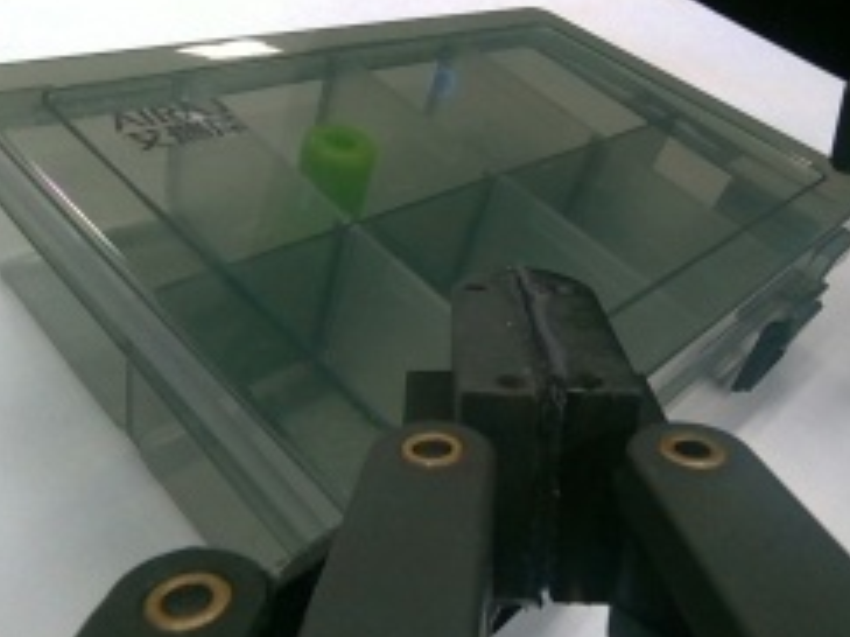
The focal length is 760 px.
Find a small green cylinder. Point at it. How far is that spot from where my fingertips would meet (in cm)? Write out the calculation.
Where the fingertips would meet: pixel (504, 335), depth ≈ 11.2 cm
Small green cylinder: pixel (334, 166), depth ≈ 17.5 cm
Forward = object depth − fingertip depth = 17.5 − 11.2 = 6.3 cm
Right of the fingertips ≈ -3.4 cm
Down from the fingertips ≈ -3.8 cm
Straight-line distance = √(forward² + right² + down²) = √(6.3² + (-3.4)² + (-3.8)²) = 8.1 cm
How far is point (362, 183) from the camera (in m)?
0.174
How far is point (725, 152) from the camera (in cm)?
23.9
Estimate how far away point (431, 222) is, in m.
0.180
